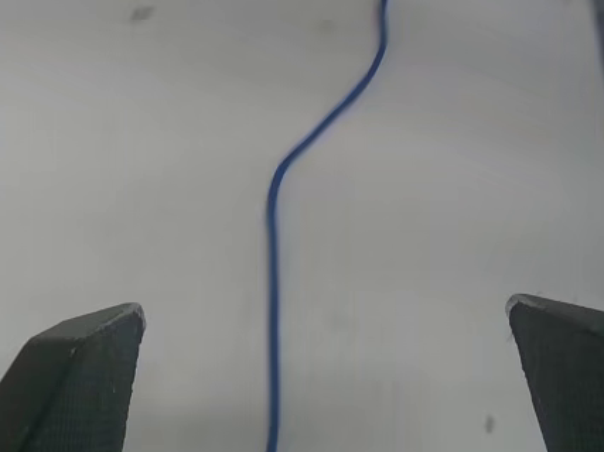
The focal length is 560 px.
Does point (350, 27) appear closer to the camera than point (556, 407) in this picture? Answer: no
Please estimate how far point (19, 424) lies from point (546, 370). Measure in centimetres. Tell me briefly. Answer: The segment joining point (19, 424) and point (546, 370) has a length of 7.8 centimetres.
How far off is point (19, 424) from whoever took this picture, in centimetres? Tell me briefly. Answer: Point (19, 424) lies at roughly 5.9 centimetres from the camera.
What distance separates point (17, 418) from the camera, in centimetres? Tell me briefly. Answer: The distance from the camera to point (17, 418) is 6.0 centimetres.
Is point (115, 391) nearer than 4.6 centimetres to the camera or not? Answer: no
